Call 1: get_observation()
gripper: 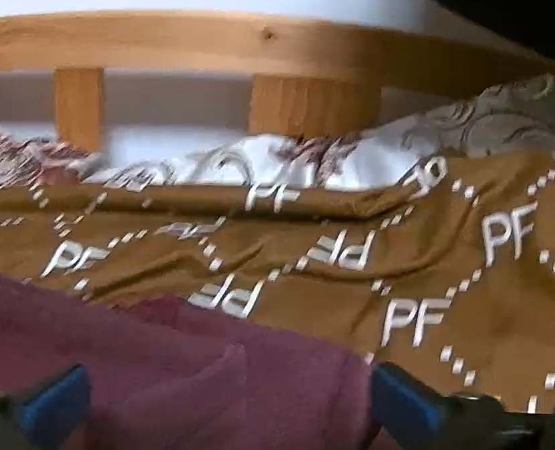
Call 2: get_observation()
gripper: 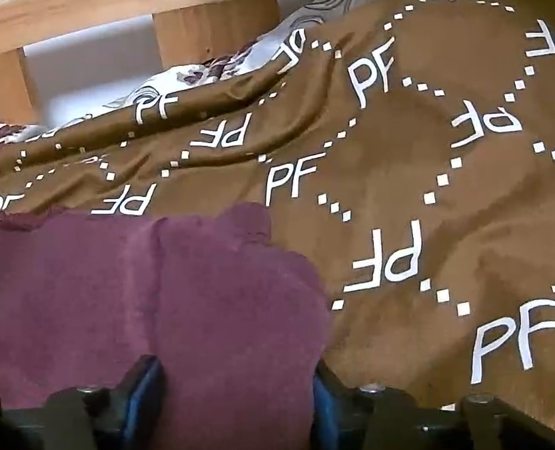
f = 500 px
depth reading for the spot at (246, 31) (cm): 43.7
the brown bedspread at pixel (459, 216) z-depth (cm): 18.0
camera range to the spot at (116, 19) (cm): 41.7
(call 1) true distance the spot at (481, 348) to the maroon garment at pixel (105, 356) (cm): 17.5
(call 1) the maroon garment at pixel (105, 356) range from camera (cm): 21.8
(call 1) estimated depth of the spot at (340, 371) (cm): 20.4
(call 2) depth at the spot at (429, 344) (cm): 15.3
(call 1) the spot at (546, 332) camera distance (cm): 19.9
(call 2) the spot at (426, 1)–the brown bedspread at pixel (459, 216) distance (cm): 13.2
